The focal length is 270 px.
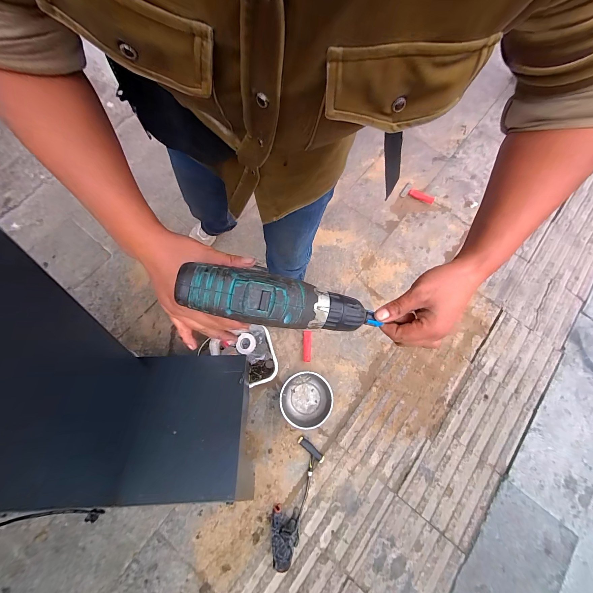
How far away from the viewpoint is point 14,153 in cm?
134.1

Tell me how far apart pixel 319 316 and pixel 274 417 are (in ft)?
3.06

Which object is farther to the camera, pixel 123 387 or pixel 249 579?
pixel 249 579

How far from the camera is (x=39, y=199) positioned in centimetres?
131.3

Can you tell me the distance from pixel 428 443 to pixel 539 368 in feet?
1.96

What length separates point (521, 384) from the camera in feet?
3.71

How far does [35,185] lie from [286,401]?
1.61 meters

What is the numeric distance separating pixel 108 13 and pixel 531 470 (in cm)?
165.1

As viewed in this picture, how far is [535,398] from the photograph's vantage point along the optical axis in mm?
1127

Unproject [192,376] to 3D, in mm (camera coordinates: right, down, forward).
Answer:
(-290, 223, 747)

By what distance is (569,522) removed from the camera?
1054mm

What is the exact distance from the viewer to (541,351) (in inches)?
45.62

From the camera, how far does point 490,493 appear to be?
104.5cm

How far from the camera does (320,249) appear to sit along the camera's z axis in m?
1.24

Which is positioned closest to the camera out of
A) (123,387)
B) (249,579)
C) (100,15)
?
(100,15)

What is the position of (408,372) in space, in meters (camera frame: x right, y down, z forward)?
(0.465, 0.318, 1.110)

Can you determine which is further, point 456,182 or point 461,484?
point 456,182

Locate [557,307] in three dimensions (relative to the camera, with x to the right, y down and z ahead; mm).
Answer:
(1188, 48, 1213)

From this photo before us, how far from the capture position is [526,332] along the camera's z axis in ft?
3.84

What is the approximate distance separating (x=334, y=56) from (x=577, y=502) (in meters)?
1.74

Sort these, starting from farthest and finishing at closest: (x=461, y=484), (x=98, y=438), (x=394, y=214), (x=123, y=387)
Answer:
1. (x=394, y=214)
2. (x=461, y=484)
3. (x=123, y=387)
4. (x=98, y=438)

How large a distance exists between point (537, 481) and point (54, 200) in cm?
249.0

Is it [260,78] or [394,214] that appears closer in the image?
[260,78]
